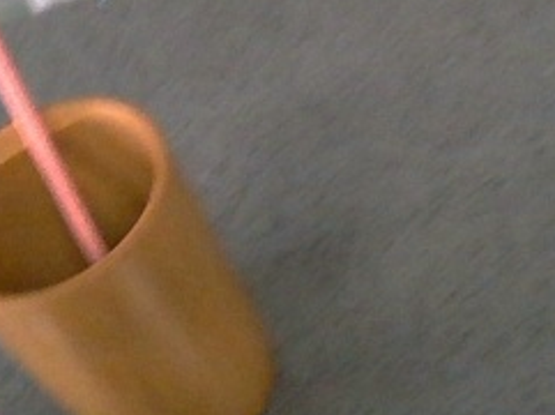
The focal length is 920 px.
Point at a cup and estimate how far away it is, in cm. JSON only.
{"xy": [148, 340], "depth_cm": 29.2}
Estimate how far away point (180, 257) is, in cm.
29.1
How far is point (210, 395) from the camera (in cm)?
33.1
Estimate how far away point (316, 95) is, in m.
0.470
